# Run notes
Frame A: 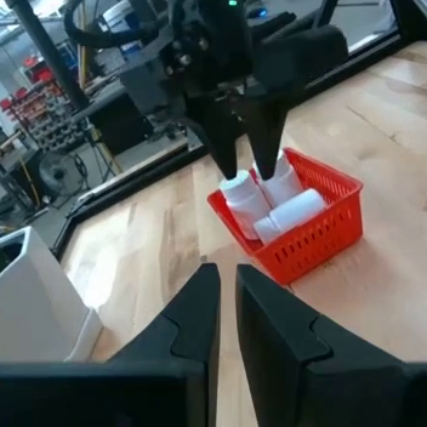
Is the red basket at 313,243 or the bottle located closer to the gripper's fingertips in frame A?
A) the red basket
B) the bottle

A

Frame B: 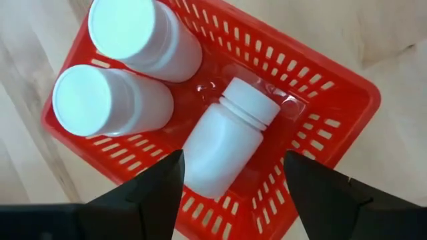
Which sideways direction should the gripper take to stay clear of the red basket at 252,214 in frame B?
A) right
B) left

B

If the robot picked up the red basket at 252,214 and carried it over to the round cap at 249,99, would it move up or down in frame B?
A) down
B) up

B

